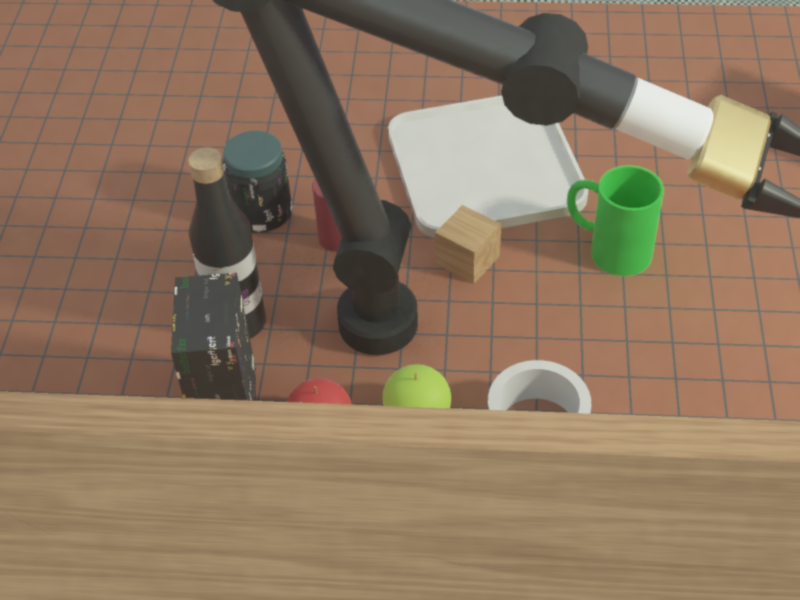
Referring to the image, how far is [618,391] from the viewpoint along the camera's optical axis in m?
1.254

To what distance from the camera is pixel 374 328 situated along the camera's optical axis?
1.272m

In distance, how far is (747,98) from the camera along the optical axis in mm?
1534

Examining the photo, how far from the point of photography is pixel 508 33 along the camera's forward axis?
3.328 ft

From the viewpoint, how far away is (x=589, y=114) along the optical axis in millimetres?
1036

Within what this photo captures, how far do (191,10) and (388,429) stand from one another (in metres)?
1.276

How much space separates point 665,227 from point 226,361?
54.1 cm

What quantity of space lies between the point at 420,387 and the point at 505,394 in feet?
0.291

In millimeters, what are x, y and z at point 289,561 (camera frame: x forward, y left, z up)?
(596, 52, -123)

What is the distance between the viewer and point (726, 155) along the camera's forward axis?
1029mm

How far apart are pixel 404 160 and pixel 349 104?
0.126 m

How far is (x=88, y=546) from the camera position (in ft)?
1.964

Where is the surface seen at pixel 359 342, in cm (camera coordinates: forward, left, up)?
(128.0, 4.1, -4.3)

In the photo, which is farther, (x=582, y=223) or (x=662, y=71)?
(x=662, y=71)

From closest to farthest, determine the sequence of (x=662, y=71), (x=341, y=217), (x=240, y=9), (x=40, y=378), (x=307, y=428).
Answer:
(x=307, y=428)
(x=240, y=9)
(x=341, y=217)
(x=40, y=378)
(x=662, y=71)

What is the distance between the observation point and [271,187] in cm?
136.1

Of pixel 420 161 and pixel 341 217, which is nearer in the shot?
pixel 341 217
